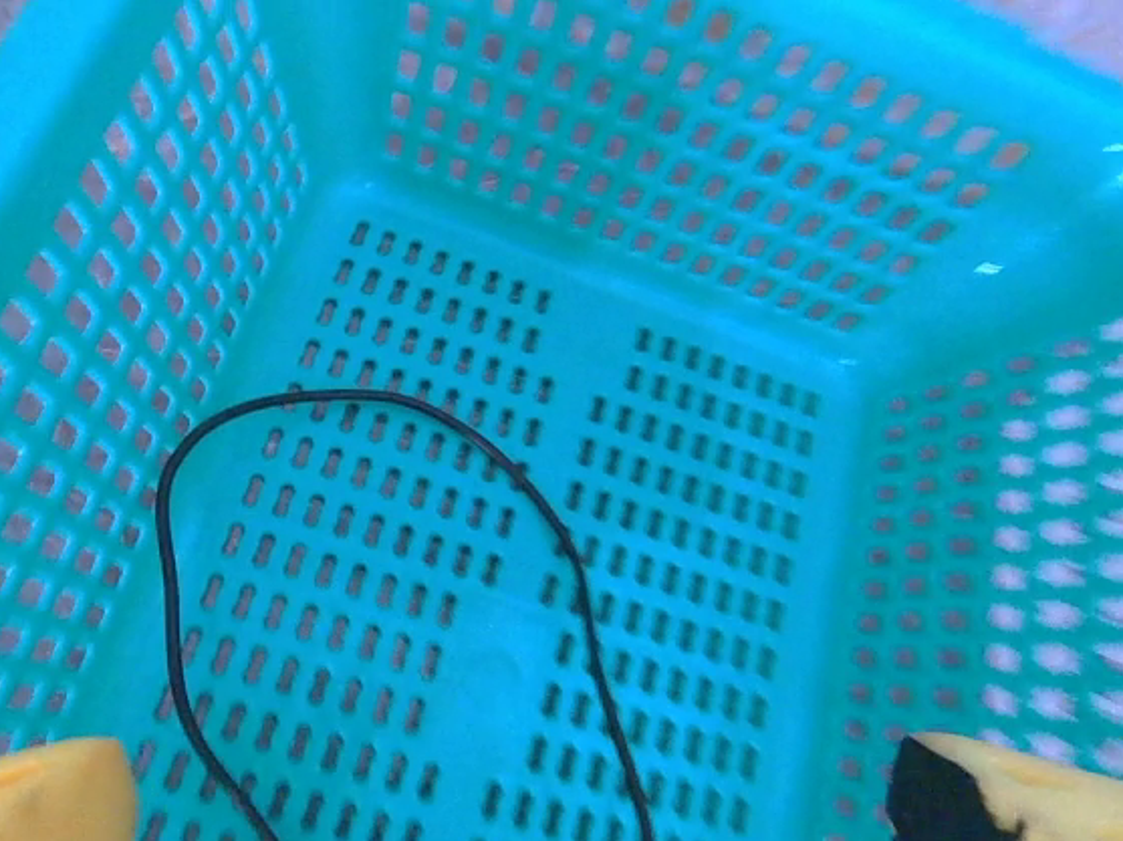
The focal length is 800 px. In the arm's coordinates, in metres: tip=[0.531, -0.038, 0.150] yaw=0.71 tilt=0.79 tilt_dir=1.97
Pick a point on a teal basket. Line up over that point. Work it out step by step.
Teal basket: pixel (670, 119)
Spot straight below the gripper: (373, 748)
Offset right in the picture ≈ 0.069 m
Offset up in the picture ≈ 0.168 m
Picture right, in the arm's axes = (cos(yaw), sin(yaw)) = (cos(0.71), sin(0.71)) = (0.758, 0.652)
Picture up, in the arm's axes = (-sin(yaw), cos(yaw)) = (-0.652, 0.758)
Move = offset right × picture right + offset up × picture up = 0.069 × (0.758, 0.652) + 0.168 × (-0.652, 0.758) = (-0.057, 0.172) m
New position = tip + move = (0.531, -0.038) + (-0.057, 0.172) = (0.474, 0.134) m
Distance to move = √((-0.057)² + 0.172²) = 0.181 m
Lined up to begin with (within 0.02 m)? 0.181 ≥ 0.02, so no
